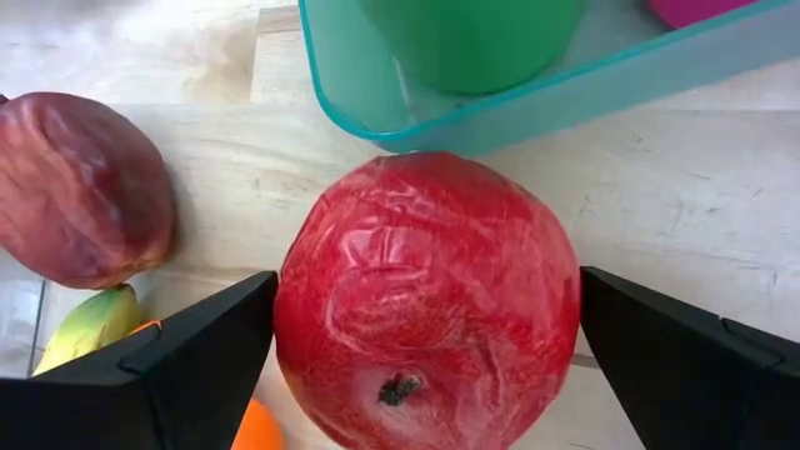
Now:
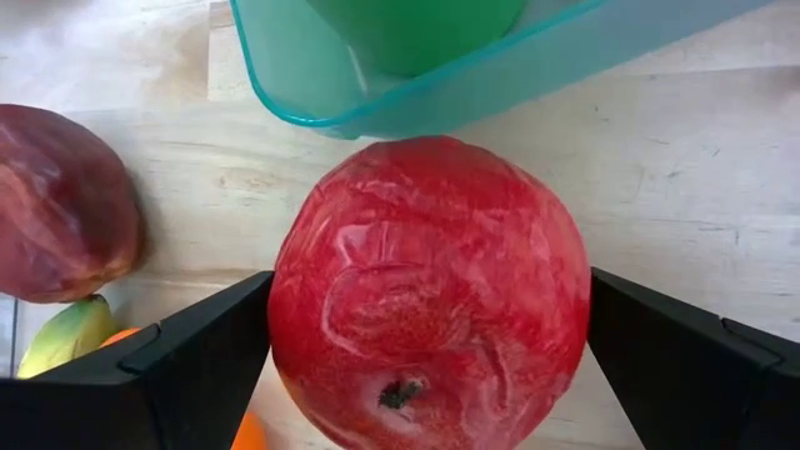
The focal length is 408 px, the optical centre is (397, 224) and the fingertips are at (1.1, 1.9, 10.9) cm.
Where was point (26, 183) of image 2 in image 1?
[74, 170]
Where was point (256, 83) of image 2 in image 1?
[321, 91]
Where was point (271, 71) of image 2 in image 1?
[334, 81]
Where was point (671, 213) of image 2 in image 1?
[708, 248]
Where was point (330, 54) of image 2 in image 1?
[379, 64]
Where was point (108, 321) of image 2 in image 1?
[134, 311]
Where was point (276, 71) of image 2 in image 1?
[338, 82]
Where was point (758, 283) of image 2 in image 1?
[793, 325]
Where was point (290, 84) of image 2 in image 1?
[350, 95]
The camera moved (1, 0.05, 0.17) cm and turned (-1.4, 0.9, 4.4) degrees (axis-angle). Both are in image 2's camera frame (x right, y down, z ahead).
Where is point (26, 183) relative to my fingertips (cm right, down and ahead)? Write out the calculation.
Match in image 1: (74, 170)
Lens distortion: small
Corrected for the turn = (74, 170) rotated by (1.4, -0.9, -4.4) degrees = (59, 185)
Parallax in x = 59 - 26 = 33 px
Pixels from centre = 59 - 397 = -338 px
Depth = (focal length * move right - pixels from centre * move ahead) / parallax = (408 * 1 - (-338) * 0.17) / 33 = (408 - (-57.46)) / 33 = 465.46 / 33 = 14.1 cm
Right of the camera ≈ -13.0 cm
Down from the camera ≈ -1.4 cm
Offset = (right, down, depth) - fingertips = (-13.0, -1.4, 14.1) - (1.1, 1.9, 10.9) = (-14.1, -3.3, 3.2) cm
Between the fingers? no
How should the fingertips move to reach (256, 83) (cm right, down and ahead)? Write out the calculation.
Match in image 1: (321, 91)
Lens distortion: small
Corrected for the turn = (321, 91) rotated by (1.4, -0.9, -4.4) degrees = (303, 86)
Parallax in x = 303 - 256 = 47 px
Pixels from centre = 303 - 397 = -94 px
Depth = (focal length * move right - pixels from centre * move ahead) / parallax = (408 * 1 - (-94) * 0.17) / 47 = (408 - (-15.98)) / 47 = 423.98 / 47 = 9.0 cm
Right of the camera = (x - centre x) * depth / focal length = (256 - 397) * 9.0 / 408 = -3.1 cm
Down from the camera = (y - centre y) * depth / focal length = (83 - 224) * 9.0 / 408 = -3.1 cm
Offset = (right, down, depth) - fingertips = (-3.1, -3.1, 9.0) - (1.1, 1.9, 10.9) = (-4.2, -5.0, -1.9) cm
Between the fingers? no
